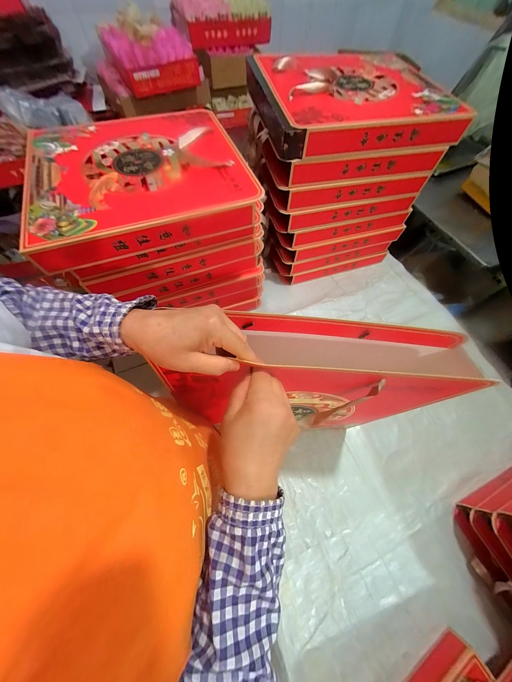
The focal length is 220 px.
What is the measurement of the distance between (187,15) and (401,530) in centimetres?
217.4

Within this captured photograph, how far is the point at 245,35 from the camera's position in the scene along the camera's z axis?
1122 millimetres

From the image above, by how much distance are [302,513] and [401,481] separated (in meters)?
0.278

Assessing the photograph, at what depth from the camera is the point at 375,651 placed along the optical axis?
1.489ft

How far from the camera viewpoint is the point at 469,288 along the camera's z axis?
4.166 feet

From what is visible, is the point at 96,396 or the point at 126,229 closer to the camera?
the point at 96,396

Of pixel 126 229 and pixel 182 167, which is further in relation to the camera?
pixel 182 167

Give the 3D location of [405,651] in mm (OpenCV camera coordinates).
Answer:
(312, 648, 456)

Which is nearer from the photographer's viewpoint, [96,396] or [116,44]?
[96,396]

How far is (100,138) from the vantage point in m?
0.543

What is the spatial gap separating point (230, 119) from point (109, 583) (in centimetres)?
198.6

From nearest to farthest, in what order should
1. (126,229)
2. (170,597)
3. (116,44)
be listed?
(170,597) < (126,229) < (116,44)

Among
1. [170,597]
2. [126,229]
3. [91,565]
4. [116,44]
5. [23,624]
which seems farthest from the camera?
[116,44]

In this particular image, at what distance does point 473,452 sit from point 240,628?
2.521ft

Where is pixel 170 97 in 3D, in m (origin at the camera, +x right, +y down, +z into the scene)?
(-0.386, -1.094, 0.983)

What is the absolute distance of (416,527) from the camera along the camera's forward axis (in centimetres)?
54.7

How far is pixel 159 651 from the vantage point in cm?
13.9

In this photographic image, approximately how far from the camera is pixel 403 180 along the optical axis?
2.029ft

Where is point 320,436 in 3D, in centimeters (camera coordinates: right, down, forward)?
(19.2, 28.3, 64.6)

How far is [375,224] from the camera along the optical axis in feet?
2.399

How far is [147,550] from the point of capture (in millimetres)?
154

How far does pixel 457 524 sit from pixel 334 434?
0.342 metres

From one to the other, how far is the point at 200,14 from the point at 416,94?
1260 millimetres
